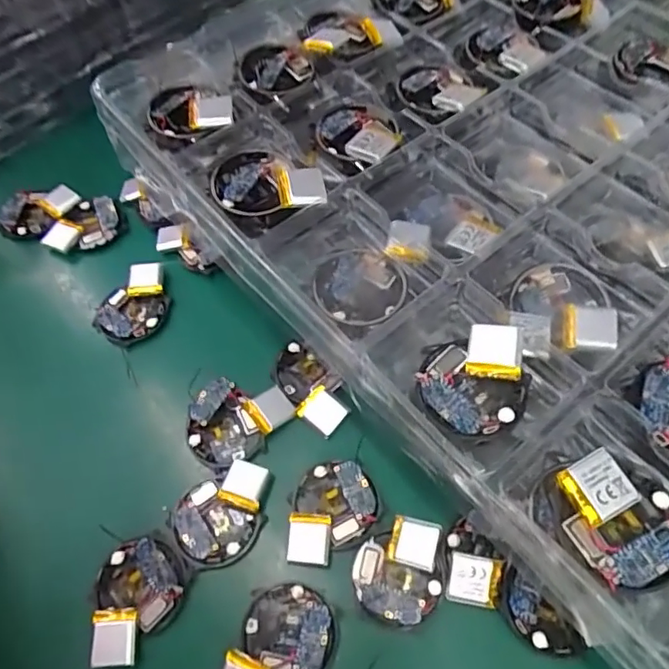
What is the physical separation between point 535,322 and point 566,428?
1.91 inches

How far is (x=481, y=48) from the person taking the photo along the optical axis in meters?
0.33

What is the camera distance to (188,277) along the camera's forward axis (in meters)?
0.37

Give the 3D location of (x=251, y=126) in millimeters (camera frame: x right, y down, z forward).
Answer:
(-46, -116, 311)

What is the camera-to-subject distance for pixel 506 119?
327mm

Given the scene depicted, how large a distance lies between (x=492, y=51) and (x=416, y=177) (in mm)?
105

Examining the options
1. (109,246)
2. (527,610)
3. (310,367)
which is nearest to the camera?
(527,610)

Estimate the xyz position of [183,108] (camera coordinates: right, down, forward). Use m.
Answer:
(-0.085, -0.128, 0.316)

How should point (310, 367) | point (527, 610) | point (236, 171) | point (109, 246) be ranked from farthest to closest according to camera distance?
1. point (109, 246)
2. point (310, 367)
3. point (236, 171)
4. point (527, 610)

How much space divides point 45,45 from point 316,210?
26.8cm

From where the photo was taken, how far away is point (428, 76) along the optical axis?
12.86 inches

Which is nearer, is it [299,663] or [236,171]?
[299,663]

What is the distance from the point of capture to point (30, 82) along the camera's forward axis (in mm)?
411

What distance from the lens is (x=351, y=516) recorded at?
0.908ft

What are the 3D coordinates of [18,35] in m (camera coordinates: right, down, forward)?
(-0.226, -0.215, 0.401)

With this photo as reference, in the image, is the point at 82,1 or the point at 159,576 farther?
the point at 82,1

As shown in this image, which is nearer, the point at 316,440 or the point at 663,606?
the point at 663,606

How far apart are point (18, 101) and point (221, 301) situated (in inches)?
9.23

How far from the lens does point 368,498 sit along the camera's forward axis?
27.9cm

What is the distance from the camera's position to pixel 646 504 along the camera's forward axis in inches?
7.92

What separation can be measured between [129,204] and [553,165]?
28.3 cm

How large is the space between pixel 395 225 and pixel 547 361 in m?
0.10

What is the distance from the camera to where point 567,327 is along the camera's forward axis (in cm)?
24.7
